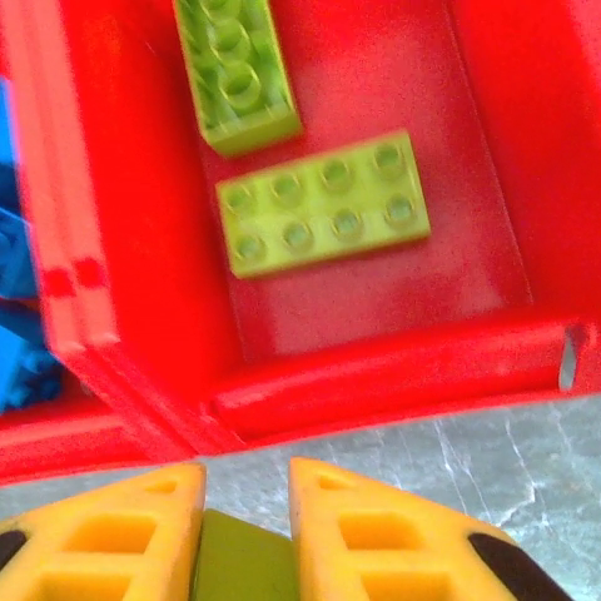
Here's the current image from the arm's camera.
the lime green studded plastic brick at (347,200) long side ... 6.3cm.
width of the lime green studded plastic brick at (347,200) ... 3.3cm.
